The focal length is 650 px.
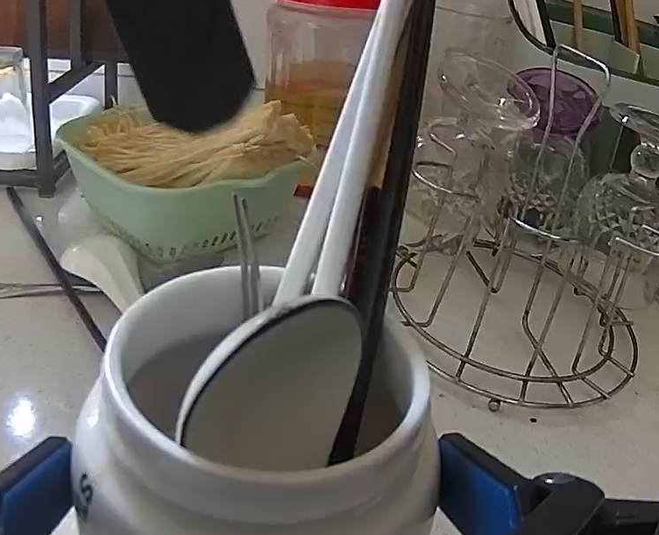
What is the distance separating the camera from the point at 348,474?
0.102 m

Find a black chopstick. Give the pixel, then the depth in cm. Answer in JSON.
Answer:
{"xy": [395, 187], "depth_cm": 13.2}

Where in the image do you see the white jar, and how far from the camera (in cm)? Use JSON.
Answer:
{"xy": [255, 494], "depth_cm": 9.9}

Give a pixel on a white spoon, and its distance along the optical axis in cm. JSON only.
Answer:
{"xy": [286, 380], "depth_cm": 12.1}

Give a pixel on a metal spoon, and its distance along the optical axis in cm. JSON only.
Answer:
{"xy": [5, 290], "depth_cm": 33.7}

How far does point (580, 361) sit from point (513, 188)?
108 millimetres

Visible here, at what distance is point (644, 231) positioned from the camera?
35.2cm

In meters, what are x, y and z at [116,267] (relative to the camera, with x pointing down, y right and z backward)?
(0.000, -0.117, -0.345)

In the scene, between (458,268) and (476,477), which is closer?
(476,477)

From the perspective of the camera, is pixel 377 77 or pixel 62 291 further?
pixel 62 291

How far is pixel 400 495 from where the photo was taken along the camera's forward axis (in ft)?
0.366

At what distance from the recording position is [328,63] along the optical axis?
451 millimetres

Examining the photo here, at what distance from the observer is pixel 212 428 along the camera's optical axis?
0.116 meters

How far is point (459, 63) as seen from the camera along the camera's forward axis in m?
0.422

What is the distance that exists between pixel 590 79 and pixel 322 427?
1.231ft

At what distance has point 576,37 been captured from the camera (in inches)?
17.59

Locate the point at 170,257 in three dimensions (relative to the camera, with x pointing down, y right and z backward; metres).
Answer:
(-0.006, -0.090, -0.360)

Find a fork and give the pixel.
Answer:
(248,257)

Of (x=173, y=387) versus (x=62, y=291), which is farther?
(x=62, y=291)

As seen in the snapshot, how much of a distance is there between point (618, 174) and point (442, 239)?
131 millimetres

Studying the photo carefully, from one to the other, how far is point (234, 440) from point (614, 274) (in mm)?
327

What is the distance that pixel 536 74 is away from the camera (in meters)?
0.354

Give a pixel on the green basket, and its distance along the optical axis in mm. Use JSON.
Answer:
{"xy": [189, 205], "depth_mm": 337}
